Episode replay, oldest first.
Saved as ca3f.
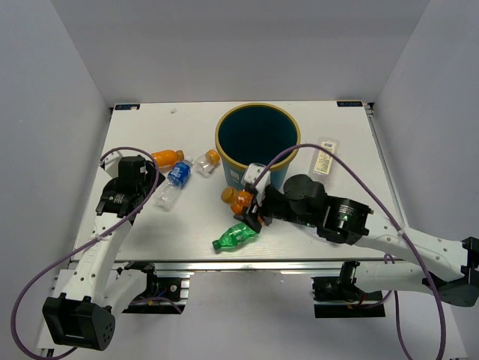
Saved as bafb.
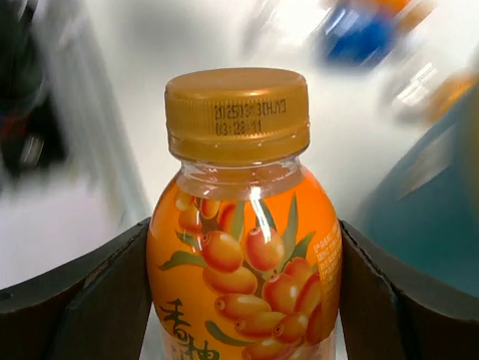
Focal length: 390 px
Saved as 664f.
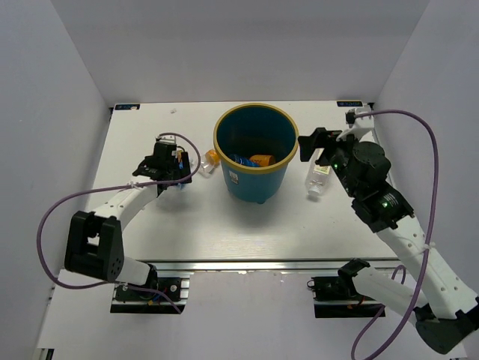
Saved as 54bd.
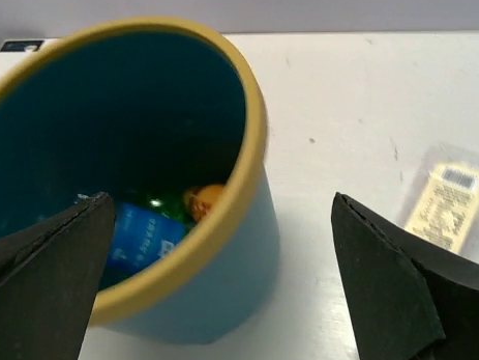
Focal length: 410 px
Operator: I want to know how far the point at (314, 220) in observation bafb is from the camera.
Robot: roughly 11.3 cm
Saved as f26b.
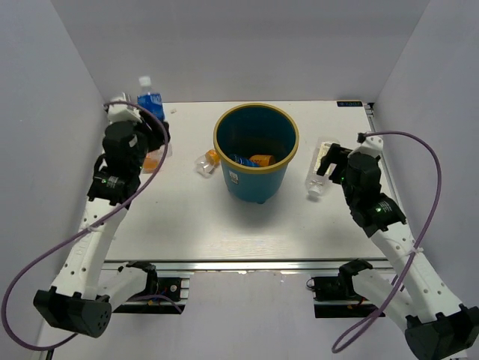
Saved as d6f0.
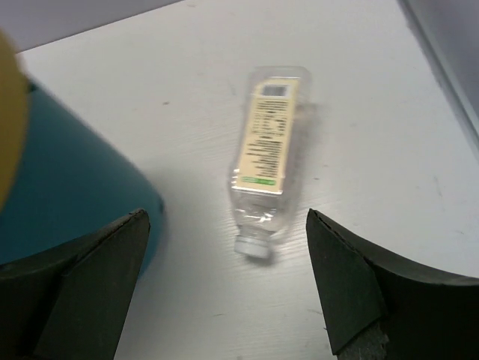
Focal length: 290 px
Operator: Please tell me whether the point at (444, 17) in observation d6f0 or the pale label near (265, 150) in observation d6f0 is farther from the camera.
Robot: the point at (444, 17) in observation d6f0
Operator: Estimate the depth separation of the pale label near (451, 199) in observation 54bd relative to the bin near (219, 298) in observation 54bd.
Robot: roughly 6.0 cm
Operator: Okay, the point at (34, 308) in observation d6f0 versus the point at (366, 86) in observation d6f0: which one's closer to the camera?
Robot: the point at (34, 308) in observation d6f0
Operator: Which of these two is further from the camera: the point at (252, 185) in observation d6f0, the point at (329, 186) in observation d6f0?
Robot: the point at (329, 186) in observation d6f0
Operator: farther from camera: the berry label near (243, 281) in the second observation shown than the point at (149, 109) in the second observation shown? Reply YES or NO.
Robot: NO
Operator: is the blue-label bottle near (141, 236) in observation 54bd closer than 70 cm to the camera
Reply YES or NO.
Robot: YES
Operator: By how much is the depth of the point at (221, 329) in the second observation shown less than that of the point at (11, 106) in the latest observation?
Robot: 5.0 cm
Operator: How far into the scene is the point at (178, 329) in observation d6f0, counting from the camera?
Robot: roughly 35.7 cm
